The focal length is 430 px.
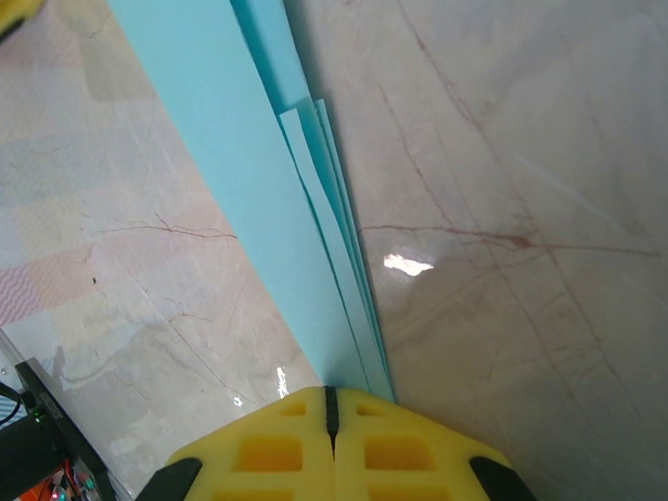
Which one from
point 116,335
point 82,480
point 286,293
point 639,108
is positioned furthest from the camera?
point 82,480

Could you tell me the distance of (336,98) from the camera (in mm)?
66

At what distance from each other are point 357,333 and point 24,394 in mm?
491

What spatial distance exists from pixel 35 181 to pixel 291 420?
18.5 cm

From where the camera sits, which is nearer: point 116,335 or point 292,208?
point 292,208

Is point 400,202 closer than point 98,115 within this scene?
Yes

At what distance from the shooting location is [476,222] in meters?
0.059

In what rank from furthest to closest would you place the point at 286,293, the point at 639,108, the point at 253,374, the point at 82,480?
the point at 82,480
the point at 253,374
the point at 286,293
the point at 639,108

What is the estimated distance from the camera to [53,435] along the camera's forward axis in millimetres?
385

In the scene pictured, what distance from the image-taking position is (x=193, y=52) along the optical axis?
8.0cm

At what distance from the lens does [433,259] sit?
0.214 feet

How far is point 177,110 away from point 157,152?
0.023 metres

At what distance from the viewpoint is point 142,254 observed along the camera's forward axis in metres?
0.139

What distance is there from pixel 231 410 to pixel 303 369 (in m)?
0.051

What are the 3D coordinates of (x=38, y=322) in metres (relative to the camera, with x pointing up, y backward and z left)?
(-0.056, -0.322, 0.228)

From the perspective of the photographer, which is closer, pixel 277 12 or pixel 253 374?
pixel 277 12

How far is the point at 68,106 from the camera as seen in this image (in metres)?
0.137

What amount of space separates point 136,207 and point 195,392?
6.9 centimetres

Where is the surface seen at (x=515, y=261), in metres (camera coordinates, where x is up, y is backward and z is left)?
(-0.002, -0.057, -0.024)

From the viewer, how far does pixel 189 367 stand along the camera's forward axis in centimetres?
14.7

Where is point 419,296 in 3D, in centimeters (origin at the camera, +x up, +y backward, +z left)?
(-0.8, -7.0, -1.4)

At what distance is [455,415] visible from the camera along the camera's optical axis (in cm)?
7.4

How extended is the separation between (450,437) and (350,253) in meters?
0.034
